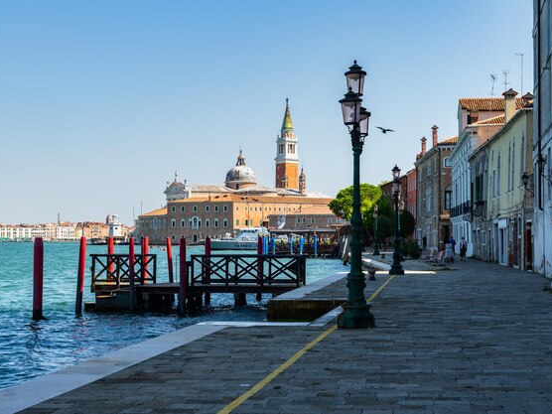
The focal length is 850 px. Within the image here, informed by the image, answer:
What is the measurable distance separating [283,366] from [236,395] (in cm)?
181

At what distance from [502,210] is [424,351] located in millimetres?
33472

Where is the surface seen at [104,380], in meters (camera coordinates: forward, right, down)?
(9.23, -1.86, 1.89)

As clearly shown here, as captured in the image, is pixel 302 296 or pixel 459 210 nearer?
pixel 302 296

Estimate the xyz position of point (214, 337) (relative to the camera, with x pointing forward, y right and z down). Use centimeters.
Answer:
(1306, -94, 200)

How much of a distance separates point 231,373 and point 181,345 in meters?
2.56

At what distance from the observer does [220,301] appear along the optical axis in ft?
125

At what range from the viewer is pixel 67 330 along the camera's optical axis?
89.3 feet

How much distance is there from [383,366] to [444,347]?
1943mm

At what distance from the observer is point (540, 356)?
34.7 feet

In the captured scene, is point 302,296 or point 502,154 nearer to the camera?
point 302,296

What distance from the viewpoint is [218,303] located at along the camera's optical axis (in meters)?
37.1

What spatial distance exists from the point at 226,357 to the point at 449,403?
3.75 metres

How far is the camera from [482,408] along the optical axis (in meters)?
7.53

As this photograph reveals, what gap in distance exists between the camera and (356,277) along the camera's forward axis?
48.1 ft

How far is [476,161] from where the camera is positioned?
52424 millimetres

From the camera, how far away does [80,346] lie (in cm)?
2290

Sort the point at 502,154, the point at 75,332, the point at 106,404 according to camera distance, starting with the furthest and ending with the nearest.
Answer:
the point at 502,154, the point at 75,332, the point at 106,404

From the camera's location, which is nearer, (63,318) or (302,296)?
(302,296)

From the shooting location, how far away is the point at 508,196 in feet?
135

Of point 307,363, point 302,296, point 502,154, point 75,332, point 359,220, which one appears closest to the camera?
point 307,363

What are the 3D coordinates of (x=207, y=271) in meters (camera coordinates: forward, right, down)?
(33.85, -2.71, 2.58)

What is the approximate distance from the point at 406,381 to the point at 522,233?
29.7 meters
